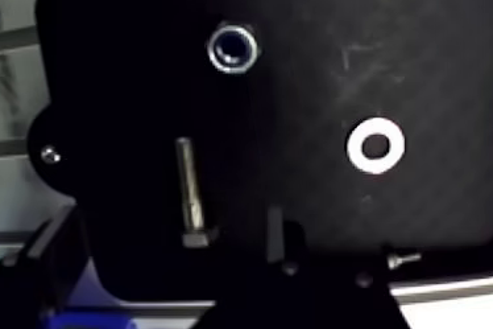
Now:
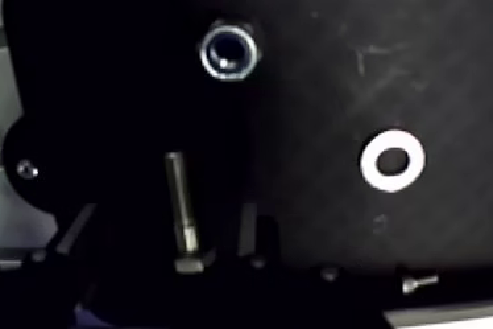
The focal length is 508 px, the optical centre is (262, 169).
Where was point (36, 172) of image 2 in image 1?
[58, 158]
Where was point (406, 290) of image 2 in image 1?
[392, 266]
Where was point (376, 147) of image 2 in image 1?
[361, 133]
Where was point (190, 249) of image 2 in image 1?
[196, 225]
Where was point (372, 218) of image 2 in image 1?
[358, 199]
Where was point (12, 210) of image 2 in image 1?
[33, 194]
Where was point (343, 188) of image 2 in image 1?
[332, 171]
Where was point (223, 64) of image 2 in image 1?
[227, 59]
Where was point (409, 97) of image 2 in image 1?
[389, 88]
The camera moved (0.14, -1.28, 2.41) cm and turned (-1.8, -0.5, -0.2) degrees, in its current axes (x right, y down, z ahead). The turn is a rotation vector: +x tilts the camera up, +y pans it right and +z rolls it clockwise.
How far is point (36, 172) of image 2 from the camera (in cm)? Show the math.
Same point in image 1: (58, 158)
Lens distortion: too large to triangulate
Depth by eye ≈ 18.1 cm
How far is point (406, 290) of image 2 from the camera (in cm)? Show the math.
Same point in image 1: (392, 266)
Lens distortion: too large to triangulate
Depth by eye ≈ 20.3 cm
